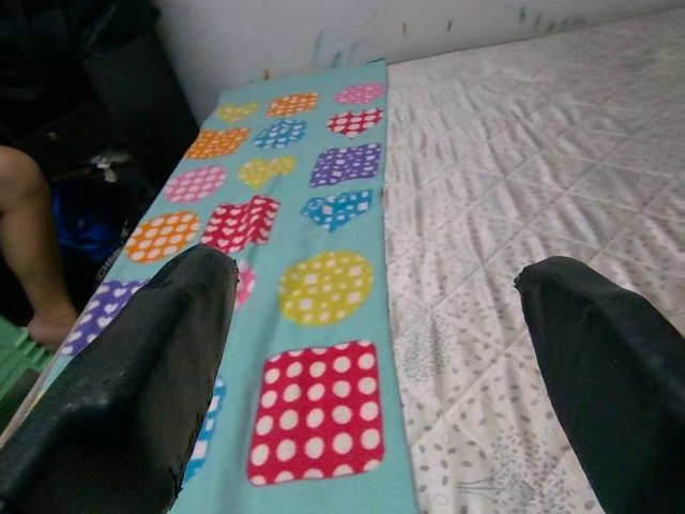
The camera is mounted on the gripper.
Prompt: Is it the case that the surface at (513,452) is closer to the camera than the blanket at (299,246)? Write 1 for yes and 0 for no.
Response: 1

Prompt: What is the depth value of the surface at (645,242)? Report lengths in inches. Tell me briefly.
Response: The camera sees the surface at (645,242) at a depth of 21 in.

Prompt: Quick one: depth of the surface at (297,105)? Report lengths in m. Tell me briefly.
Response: The range from the camera to the surface at (297,105) is 1.08 m.

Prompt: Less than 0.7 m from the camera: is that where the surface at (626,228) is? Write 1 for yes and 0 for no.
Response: 1

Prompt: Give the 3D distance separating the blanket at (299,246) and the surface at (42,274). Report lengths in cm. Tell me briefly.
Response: Measured point to point, the blanket at (299,246) and the surface at (42,274) are 71 cm apart.

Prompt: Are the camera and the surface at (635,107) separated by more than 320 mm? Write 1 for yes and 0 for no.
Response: 1

